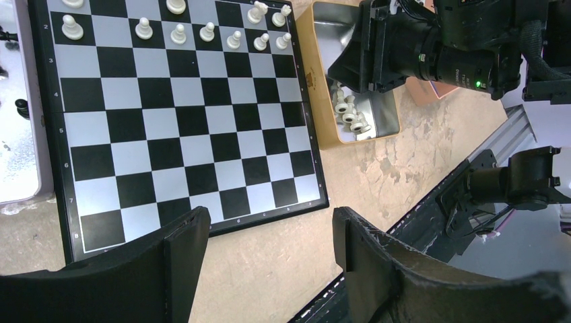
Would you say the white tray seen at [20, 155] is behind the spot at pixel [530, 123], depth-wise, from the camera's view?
no
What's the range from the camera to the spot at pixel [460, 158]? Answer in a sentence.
Judging by eye, the spot at pixel [460, 158] is 55.1 centimeters from the camera.
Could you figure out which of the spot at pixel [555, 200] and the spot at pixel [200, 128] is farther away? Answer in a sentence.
Looking at the spot at pixel [555, 200] and the spot at pixel [200, 128], the one further back is the spot at pixel [555, 200].
